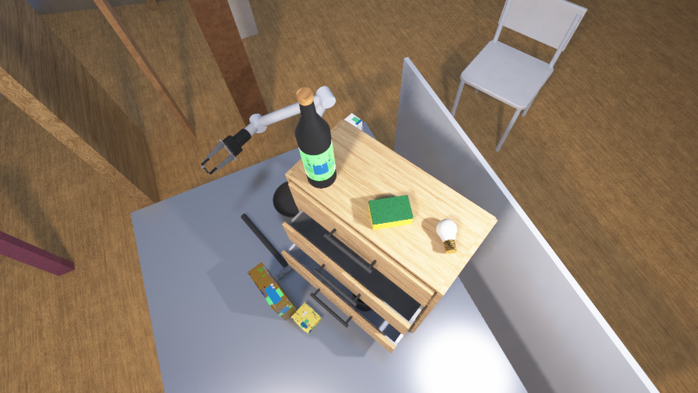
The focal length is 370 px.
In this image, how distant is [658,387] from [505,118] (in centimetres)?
178.8

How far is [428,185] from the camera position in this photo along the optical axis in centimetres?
93.8

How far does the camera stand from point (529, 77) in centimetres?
227.0

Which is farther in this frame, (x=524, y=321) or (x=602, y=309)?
(x=602, y=309)

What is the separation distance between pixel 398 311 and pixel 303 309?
43.1 centimetres

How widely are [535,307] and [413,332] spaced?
451 millimetres

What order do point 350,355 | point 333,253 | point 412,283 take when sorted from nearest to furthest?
point 412,283, point 333,253, point 350,355

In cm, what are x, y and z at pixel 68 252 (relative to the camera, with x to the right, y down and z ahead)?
(-177.8, 35.4, 237.5)

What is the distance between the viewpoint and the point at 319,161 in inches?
32.90

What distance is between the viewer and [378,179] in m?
0.951

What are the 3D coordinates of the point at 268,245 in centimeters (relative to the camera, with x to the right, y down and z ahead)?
(-32.2, 19.4, 149.2)

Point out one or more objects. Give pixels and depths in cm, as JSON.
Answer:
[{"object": "bulb", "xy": [447, 235], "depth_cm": 83.4}, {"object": "box", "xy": [272, 292], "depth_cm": 121.9}, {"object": "sponge", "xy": [390, 212], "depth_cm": 86.7}]

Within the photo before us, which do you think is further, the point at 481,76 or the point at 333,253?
the point at 481,76

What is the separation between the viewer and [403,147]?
1.991m

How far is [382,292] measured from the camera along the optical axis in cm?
110.7

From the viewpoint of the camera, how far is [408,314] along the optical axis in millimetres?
1074

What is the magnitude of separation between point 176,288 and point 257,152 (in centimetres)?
138.6

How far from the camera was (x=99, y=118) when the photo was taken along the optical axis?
2077 mm
